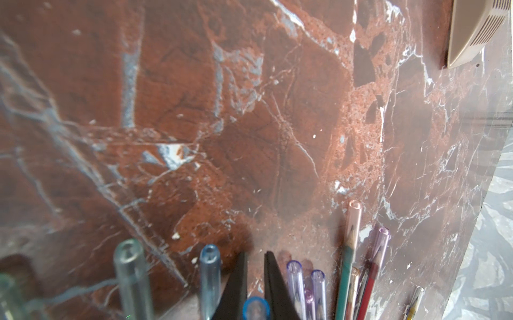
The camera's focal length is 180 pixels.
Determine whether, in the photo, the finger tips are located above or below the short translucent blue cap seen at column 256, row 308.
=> The finger tips appear above the short translucent blue cap seen at column 256, row 308 in the photo.
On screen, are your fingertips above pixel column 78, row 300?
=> Yes.
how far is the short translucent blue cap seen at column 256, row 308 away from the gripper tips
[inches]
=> My estimate: 1.0 in.
